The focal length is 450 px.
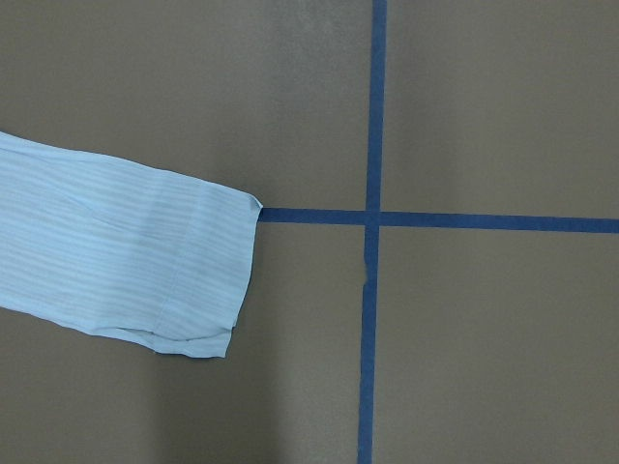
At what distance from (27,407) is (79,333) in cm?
6.3

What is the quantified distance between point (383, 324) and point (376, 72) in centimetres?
17.7

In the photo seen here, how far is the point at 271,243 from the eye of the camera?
0.31m

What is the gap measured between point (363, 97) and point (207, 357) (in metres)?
0.21

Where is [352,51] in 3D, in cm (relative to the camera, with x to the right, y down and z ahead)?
(2.9, -12.6, 31.5)

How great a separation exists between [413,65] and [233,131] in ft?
0.44

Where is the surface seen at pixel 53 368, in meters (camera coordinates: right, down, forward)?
(-0.181, 0.097, 0.313)

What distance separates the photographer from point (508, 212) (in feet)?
1.03

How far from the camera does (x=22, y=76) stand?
1.035 ft

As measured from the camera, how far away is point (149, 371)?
1.028 feet

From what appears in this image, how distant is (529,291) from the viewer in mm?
312

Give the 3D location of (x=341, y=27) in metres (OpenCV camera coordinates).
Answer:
(0.022, -0.143, 0.315)

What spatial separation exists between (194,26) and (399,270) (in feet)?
0.74

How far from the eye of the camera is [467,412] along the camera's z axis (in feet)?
1.02

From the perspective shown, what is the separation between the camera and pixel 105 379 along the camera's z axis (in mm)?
313

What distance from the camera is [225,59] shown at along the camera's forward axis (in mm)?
315

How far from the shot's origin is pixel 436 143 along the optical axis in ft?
1.03

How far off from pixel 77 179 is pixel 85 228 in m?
0.04
